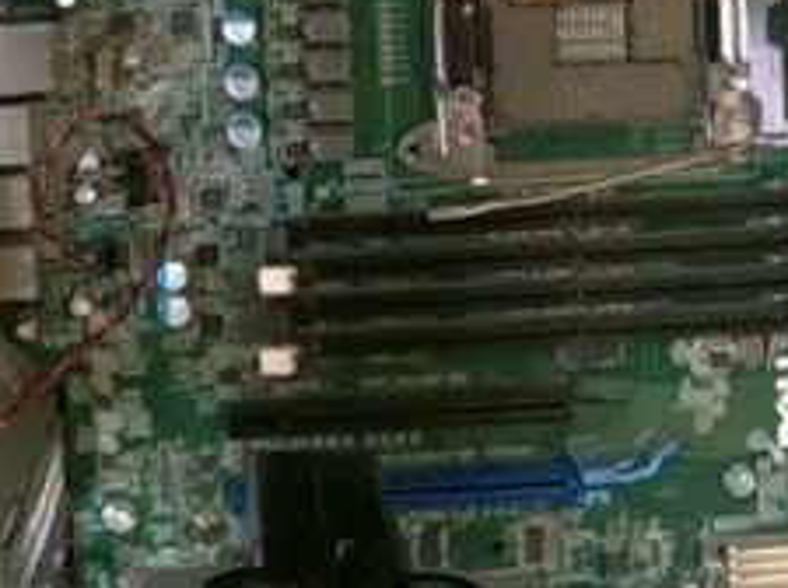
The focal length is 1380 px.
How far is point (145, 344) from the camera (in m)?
0.363
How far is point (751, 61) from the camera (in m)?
0.356
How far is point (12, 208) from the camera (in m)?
0.346
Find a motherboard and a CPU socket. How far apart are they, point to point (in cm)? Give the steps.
Motherboard: pixel (474, 75), depth ≈ 35.8 cm
CPU socket: pixel (600, 12), depth ≈ 35.9 cm
Offset in the image plane ≈ 3.7 cm
Depth offset = 35.9 - 35.8 = 0.1 cm
Total distance = sqrt(offset in the image plane^2 + depth offset^2) = sqrt(3.7^2 + 0.1^2) = 3.7 cm
